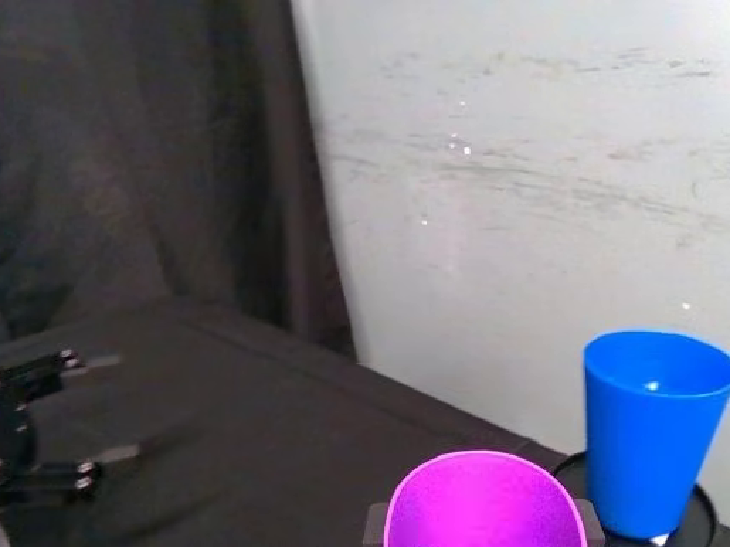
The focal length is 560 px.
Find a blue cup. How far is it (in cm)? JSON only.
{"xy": [654, 425], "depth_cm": 22.0}
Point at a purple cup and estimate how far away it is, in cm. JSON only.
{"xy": [482, 539], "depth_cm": 16.9}
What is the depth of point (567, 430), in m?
0.816
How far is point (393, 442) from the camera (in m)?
0.482
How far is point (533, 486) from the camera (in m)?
0.159
